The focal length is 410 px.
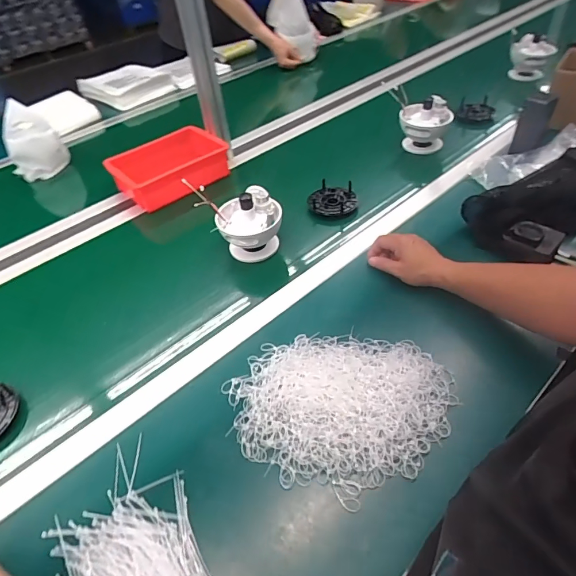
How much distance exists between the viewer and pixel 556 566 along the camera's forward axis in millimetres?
190

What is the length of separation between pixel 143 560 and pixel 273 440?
182 millimetres

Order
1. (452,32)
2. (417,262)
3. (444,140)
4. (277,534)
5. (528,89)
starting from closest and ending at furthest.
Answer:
1. (277,534)
2. (417,262)
3. (444,140)
4. (528,89)
5. (452,32)

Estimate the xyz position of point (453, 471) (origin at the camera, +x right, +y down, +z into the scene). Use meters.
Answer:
(0.204, 0.226, 0.508)

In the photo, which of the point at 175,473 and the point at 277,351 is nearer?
the point at 175,473

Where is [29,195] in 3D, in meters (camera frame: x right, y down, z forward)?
(-0.723, -0.258, 1.151)

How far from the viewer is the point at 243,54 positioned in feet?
5.538

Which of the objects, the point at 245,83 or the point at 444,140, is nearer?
the point at 444,140

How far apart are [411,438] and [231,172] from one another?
752mm

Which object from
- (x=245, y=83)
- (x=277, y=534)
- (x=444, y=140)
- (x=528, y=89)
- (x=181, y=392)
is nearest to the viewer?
(x=277, y=534)

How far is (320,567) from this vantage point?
16.50 inches

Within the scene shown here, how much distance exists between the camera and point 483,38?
5.221 ft

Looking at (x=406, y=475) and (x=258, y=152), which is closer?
(x=406, y=475)

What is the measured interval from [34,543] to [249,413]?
0.893 feet

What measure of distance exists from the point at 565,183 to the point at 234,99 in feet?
4.090

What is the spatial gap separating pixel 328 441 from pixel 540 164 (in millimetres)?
712

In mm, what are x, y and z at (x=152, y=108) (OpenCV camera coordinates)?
(-459, -609, 1397)

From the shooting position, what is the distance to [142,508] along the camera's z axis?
47.3cm

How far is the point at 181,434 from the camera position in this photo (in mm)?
532

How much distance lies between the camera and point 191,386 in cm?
58.2

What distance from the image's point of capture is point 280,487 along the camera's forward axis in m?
0.482

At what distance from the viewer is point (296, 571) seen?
0.419 metres

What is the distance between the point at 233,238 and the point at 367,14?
5.667ft
